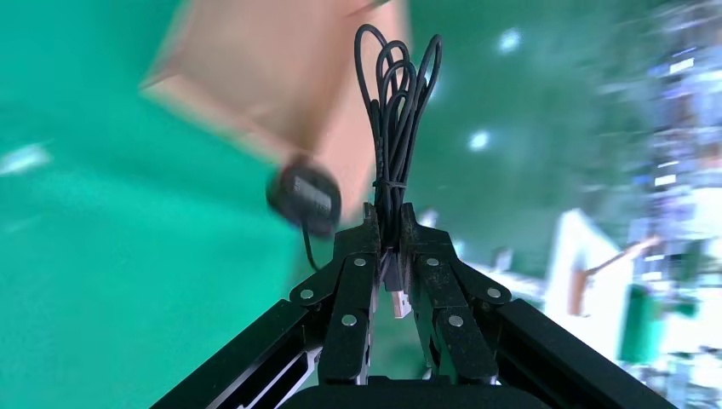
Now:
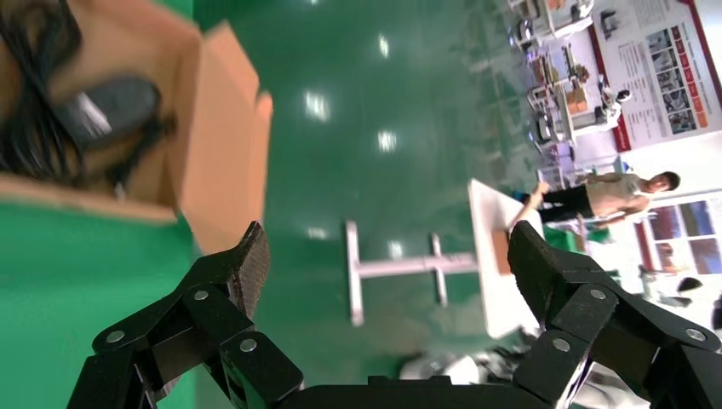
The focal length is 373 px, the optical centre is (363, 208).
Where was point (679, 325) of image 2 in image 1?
on the gripper
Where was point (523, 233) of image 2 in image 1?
on the gripper
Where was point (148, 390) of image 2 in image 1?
on the gripper
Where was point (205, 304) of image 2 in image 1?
on the gripper
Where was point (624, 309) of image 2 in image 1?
on the gripper
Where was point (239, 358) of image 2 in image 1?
on the gripper
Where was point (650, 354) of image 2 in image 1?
on the gripper
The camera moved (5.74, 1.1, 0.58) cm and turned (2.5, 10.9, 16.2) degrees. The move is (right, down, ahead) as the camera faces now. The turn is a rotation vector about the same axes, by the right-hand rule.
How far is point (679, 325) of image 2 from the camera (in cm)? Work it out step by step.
Match in image 1: it moves with the camera, so can't triangulate
Depth by eye ≈ 8.8 cm
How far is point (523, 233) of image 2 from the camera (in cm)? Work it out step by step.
Match in image 1: it moves with the camera, so can't triangulate
Depth by eye ≈ 13.5 cm
